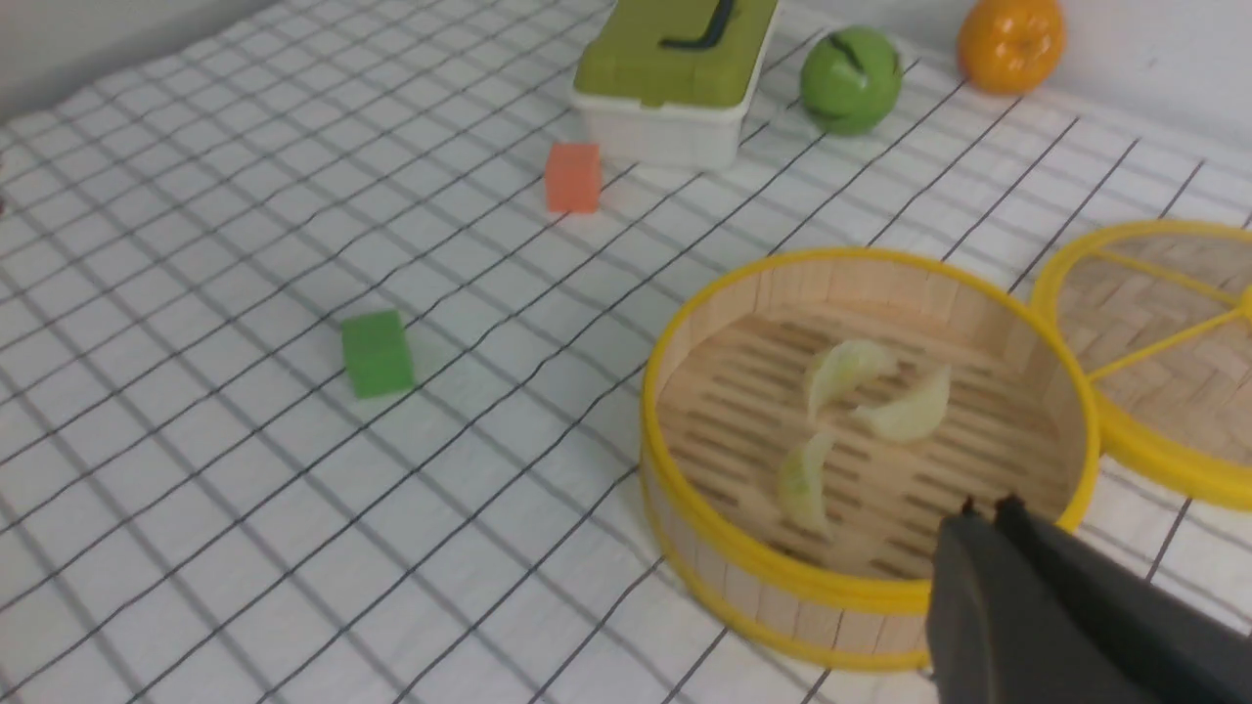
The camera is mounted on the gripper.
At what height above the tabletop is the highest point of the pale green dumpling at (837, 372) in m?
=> About 0.051 m.
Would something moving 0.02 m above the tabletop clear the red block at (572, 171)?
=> Nope.
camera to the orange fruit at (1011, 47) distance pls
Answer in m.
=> About 0.677 m.
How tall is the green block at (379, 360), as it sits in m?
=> About 0.034 m.
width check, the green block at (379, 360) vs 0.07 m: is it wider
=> Nope.
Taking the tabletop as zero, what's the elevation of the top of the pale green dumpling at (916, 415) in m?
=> About 0.050 m.
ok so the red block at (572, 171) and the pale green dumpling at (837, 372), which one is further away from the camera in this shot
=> The red block.
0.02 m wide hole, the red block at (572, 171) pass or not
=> Nope.
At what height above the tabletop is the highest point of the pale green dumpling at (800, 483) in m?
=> About 0.041 m.
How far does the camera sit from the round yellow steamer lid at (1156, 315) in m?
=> About 0.513 m.
